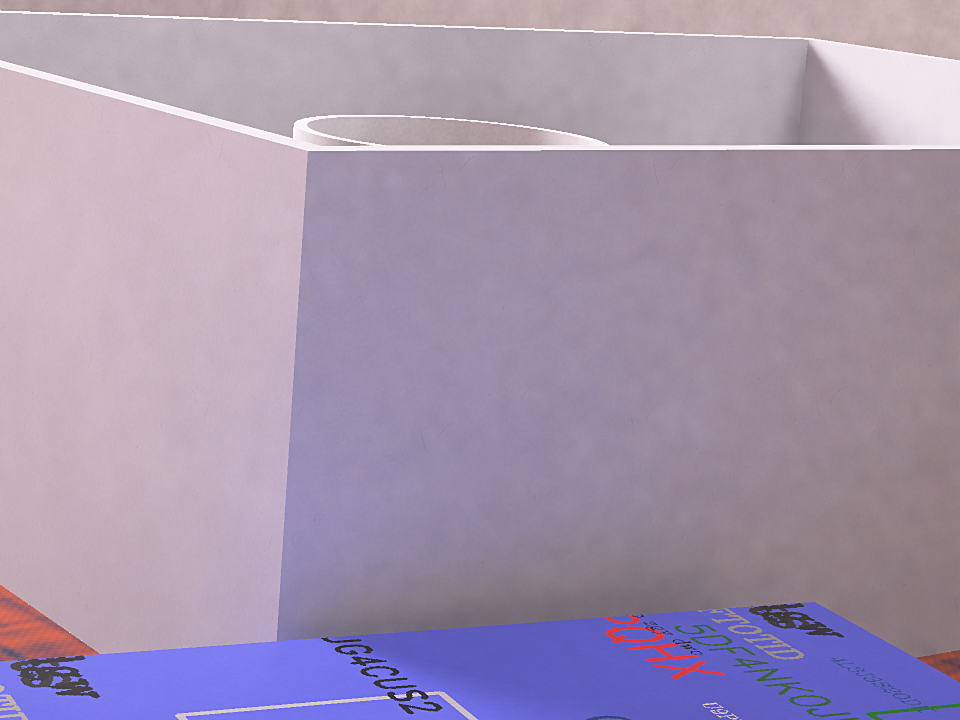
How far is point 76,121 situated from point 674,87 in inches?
15.16

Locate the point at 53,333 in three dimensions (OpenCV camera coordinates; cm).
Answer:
(-9.4, -0.6, 52.6)

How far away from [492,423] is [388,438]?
0.080 feet

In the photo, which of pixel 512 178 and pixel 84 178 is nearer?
pixel 512 178

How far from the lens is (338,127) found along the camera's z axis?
606 mm

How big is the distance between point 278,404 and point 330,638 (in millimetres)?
45

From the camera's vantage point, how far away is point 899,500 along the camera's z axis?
0.543 metres

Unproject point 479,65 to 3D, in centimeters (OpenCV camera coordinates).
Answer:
(0.0, -10.0, 80.8)

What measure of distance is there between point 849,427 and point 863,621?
0.048m

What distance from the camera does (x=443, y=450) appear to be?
46.5 cm

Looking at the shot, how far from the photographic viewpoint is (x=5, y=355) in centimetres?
54.8

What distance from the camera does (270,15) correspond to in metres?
4.190

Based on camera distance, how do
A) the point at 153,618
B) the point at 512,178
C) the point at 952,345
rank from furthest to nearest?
the point at 952,345 → the point at 153,618 → the point at 512,178

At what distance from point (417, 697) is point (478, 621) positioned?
0.064 meters

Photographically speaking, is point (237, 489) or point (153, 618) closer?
point (237, 489)

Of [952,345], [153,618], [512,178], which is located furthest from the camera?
[952,345]

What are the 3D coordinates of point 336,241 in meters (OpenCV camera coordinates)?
(-0.027, -0.022, 0.441)

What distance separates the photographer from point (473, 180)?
17.94 inches

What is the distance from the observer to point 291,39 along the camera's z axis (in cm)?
76.4

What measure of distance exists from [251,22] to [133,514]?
291 millimetres

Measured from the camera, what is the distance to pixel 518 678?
0.430 m

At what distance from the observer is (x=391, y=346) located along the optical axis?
1.485 ft
